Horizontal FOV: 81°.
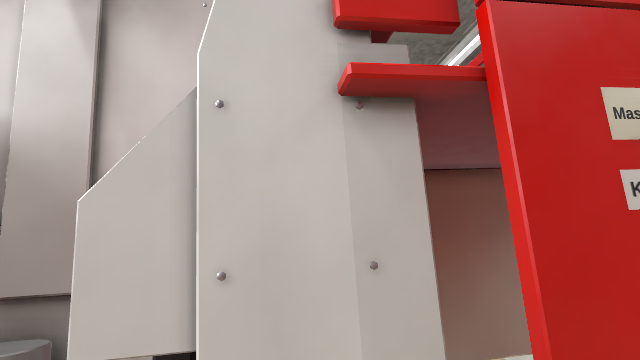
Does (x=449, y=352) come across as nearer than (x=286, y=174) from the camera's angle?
No

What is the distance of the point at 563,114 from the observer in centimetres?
33.1

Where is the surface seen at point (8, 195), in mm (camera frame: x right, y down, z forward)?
(-482, 24, 585)

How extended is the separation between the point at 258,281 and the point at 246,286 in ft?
0.034

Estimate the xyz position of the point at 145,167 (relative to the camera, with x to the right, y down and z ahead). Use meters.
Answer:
(-0.155, -0.011, 0.336)

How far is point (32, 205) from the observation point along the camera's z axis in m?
0.588

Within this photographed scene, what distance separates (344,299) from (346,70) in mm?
198

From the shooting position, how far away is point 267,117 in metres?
0.345

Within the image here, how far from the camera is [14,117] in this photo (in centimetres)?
61.1

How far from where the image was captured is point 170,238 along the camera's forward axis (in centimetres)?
32.7

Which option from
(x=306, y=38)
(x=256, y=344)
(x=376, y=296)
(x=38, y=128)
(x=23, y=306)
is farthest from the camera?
(x=38, y=128)

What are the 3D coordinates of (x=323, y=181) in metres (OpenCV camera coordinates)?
(0.003, 0.001, 0.342)

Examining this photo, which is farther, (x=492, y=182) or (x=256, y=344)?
(x=492, y=182)

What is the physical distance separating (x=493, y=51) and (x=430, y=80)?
59mm

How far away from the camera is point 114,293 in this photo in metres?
0.310

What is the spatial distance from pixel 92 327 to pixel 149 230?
0.086 m

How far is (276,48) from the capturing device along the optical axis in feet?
1.185

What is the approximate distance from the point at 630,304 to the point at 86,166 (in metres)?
0.712

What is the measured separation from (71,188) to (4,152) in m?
0.127

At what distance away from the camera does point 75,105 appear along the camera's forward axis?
63.2 centimetres

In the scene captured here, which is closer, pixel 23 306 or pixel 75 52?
pixel 23 306

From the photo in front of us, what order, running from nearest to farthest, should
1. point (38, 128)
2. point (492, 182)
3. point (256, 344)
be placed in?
point (256, 344), point (38, 128), point (492, 182)

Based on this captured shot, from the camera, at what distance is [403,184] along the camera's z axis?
0.355 m
